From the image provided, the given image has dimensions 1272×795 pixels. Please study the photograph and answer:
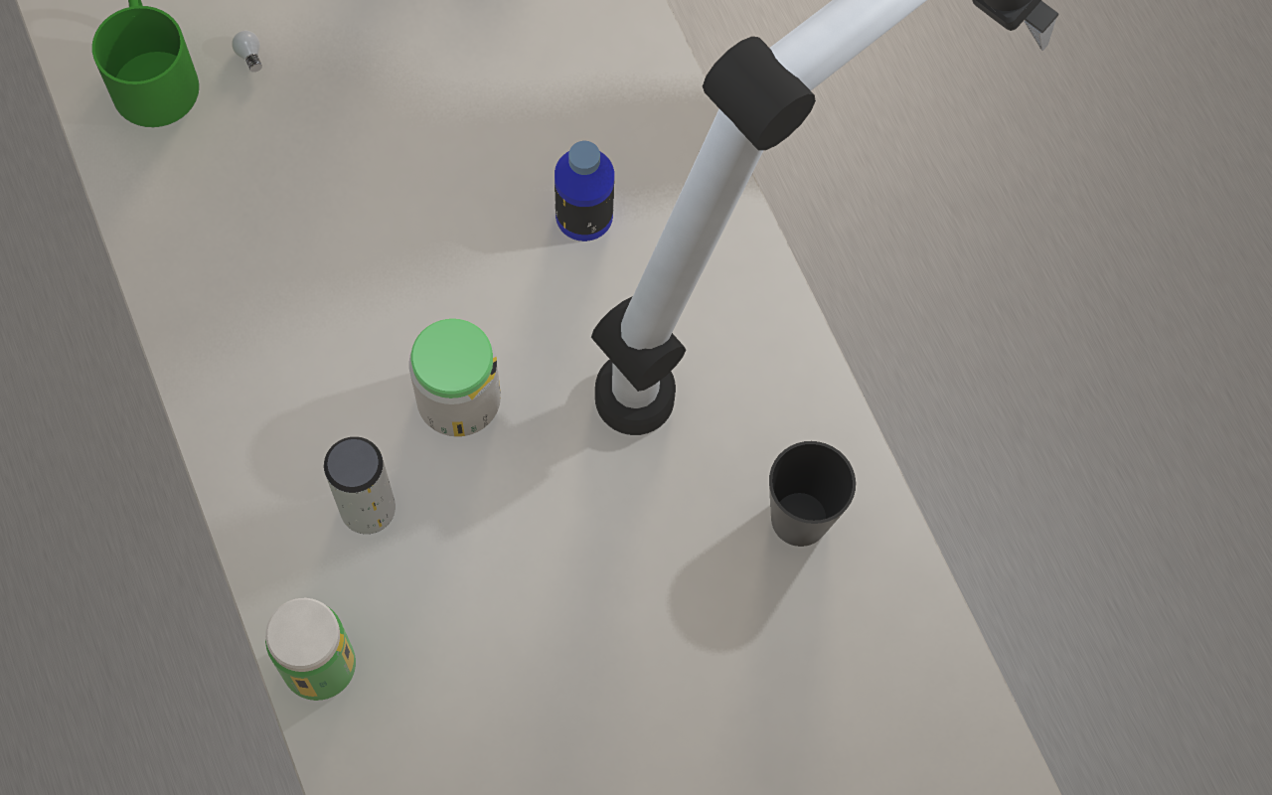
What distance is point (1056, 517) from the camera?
2855mm

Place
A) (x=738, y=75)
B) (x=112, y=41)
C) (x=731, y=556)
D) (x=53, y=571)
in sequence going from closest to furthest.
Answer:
1. (x=738, y=75)
2. (x=731, y=556)
3. (x=112, y=41)
4. (x=53, y=571)

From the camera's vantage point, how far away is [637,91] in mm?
2052

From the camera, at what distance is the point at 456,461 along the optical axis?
1.90 metres

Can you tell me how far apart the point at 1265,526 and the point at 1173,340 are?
1.018 ft

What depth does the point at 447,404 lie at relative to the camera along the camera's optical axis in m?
1.82

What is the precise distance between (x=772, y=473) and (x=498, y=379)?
28.1cm

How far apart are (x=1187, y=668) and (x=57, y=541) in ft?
5.29

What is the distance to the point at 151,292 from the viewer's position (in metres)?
1.96

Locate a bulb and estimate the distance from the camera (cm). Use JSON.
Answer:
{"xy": [247, 49], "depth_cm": 203.1}

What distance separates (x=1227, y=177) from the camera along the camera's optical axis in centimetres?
306.3

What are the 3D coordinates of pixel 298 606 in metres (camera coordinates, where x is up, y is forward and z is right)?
(-0.183, 1.719, -0.295)

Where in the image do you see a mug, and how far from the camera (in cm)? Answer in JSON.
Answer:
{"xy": [145, 66], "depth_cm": 204.3}

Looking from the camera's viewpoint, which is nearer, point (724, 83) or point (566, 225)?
point (724, 83)

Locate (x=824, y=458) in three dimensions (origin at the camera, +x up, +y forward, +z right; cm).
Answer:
(-5.6, 181.8, 17.4)

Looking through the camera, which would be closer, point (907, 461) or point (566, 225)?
point (566, 225)

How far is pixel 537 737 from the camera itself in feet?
5.93

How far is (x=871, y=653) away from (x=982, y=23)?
159.1 centimetres

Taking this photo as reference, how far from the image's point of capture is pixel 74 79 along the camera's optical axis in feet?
6.69
